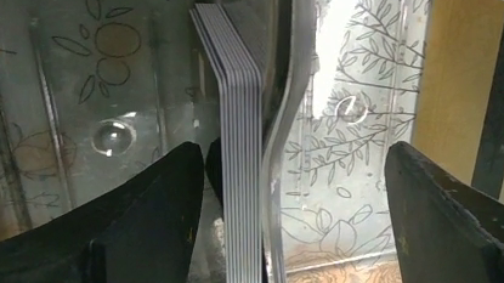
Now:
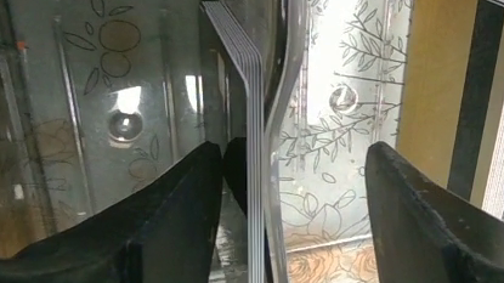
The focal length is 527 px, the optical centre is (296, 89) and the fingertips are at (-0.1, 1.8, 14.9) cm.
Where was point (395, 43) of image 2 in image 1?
[419, 48]
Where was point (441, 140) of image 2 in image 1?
[459, 153]
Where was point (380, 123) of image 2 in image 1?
[400, 134]
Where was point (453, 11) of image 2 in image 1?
[477, 14]
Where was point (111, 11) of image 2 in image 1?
[108, 13]
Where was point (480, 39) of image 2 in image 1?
out of view
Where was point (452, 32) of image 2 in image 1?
[474, 37]
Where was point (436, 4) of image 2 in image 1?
[456, 6]
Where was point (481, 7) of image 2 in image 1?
out of view
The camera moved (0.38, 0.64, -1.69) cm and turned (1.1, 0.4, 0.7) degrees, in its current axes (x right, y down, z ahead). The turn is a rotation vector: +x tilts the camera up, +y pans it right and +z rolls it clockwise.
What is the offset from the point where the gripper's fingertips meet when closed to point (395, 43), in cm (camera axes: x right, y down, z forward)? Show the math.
Match in image 1: (419, 48)
Lens distortion: small
Corrected for the turn = (419, 48) rotated by (-1.1, -0.4, -0.7) degrees = (415, 57)
Disparity in x = 415 - 395 = 20 px
Pixels from centre = 415 - 296 = 119 px
Depth = (focal length * move right - pixels from centre * move ahead) / disparity = (527 * 0.38 - 119 * (-1.69)) / 20 = (200.26 - (-201.11)) / 20 = 401.37 / 20 = 20.1 cm
Right of the camera = (x - centre x) * depth / focal length = (395 - 296) * 20.1 / 527 = 3.8 cm
Down from the camera = (y - centre y) * depth / focal length = (43 - 89) * 20.1 / 527 = -1.8 cm
From the fingertips = (right, down, depth) - fingertips = (3.8, -1.8, 20.1) - (-0.1, 1.8, 14.9) = (3.9, -3.6, 5.2) cm
Between the fingers? no
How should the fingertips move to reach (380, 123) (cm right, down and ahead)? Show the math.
Match in image 1: (400, 134)
Lens distortion: small
Corrected for the turn = (400, 134) rotated by (-1.1, -0.4, -0.7) degrees = (397, 143)
Disparity in y = 143 - 123 = 20 px
Pixels from centre = 143 - 89 = 54 px
Depth = (focal length * move down - pixels from centre * move ahead) / disparity = (527 * 0.64 - 54 * (-1.69)) / 20 = (337.28 - (-91.26)) / 20 = 428.54 / 20 = 21.4 cm
Right of the camera = (x - centre x) * depth / focal length = (380 - 296) * 21.4 / 527 = 3.4 cm
Down from the camera = (y - centre y) * depth / focal length = (123 - 89) * 21.4 / 527 = 1.4 cm
From the fingertips = (right, down, depth) - fingertips = (3.4, 1.4, 21.4) - (-0.1, 1.8, 14.9) = (3.5, -0.4, 6.5) cm
Between the fingers? no
